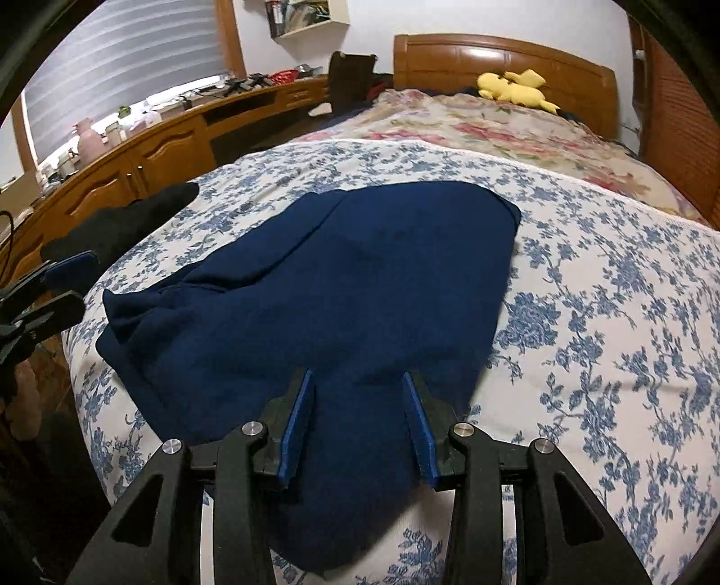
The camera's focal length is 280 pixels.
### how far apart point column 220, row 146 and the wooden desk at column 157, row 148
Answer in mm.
360

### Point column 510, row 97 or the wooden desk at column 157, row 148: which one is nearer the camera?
wooden desk at column 157, row 148

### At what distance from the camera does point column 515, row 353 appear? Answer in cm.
18.1

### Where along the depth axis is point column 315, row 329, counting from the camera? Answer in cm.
16.3

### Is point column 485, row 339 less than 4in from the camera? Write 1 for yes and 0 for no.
0

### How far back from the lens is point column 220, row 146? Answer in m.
1.145

